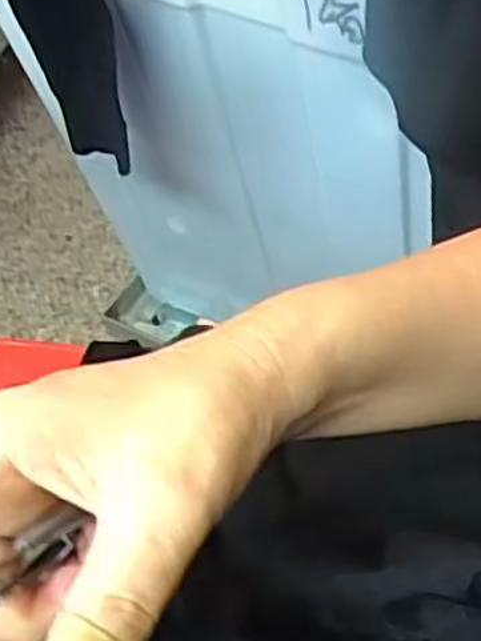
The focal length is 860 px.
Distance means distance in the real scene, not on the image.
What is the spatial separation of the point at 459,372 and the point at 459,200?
0.21 metres

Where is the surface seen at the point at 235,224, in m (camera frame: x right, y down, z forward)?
(-0.002, -0.102, 0.973)

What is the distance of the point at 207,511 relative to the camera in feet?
0.71

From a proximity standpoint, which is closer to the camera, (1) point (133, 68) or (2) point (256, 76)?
(2) point (256, 76)

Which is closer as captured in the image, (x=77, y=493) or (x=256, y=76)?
(x=77, y=493)

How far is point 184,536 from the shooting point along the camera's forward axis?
0.695 feet

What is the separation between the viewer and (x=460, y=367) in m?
0.31

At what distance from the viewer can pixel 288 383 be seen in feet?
0.84

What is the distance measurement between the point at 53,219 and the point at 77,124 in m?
0.80

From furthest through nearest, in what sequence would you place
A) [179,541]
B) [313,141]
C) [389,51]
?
[313,141]
[389,51]
[179,541]

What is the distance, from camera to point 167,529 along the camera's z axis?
0.21 metres

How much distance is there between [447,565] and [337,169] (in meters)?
0.55

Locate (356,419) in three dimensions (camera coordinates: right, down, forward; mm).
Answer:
(41, 35, 299)

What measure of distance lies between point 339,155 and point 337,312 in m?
0.49

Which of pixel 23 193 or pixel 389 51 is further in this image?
pixel 23 193

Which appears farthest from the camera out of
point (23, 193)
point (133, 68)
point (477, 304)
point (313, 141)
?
point (23, 193)

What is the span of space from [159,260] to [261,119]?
0.39 m

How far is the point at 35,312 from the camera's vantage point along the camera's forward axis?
1.46 metres

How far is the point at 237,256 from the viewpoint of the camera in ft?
3.39

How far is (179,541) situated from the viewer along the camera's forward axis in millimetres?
211

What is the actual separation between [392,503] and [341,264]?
554mm

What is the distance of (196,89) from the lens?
794mm

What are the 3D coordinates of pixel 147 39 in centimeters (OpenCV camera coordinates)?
(-7.2, -23.0, 77.0)
